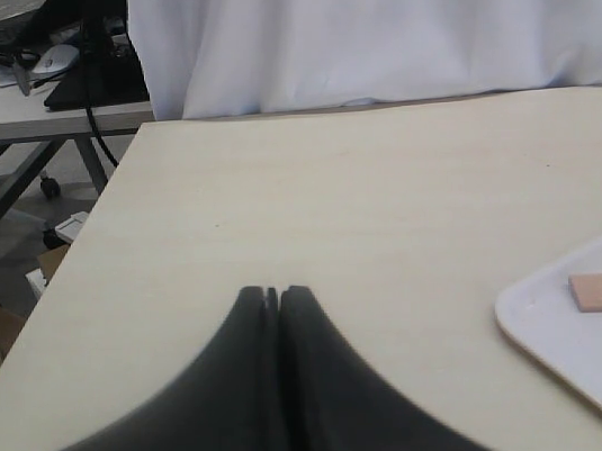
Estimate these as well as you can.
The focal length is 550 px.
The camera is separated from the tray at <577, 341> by 34.0 centimetres.
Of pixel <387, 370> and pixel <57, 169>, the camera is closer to pixel <387, 370>.
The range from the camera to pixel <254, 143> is 61.9 centimetres.
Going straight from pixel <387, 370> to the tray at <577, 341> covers 11.3 centimetres.
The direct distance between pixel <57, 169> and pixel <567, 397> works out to 222.6 centimetres.
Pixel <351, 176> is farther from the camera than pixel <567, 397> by 22.8 centimetres.
